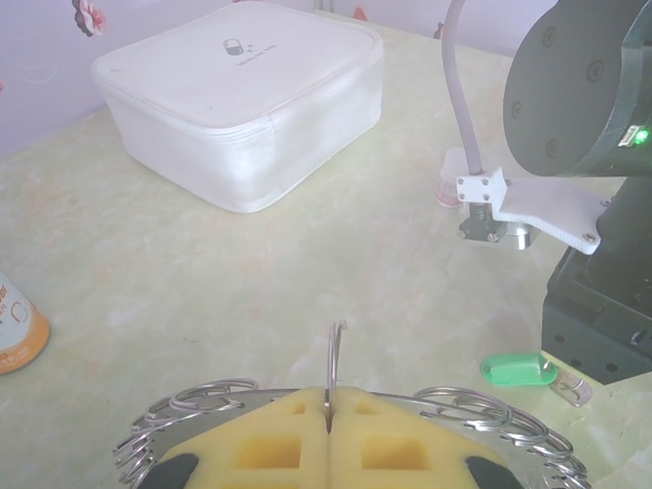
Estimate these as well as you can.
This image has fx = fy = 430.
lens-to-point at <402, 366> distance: 298 mm
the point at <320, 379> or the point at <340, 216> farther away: the point at <340, 216>
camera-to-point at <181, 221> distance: 406 mm
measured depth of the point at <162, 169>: 437 mm
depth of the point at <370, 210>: 410 mm
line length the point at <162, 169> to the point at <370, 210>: 216 mm
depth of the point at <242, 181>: 384 mm
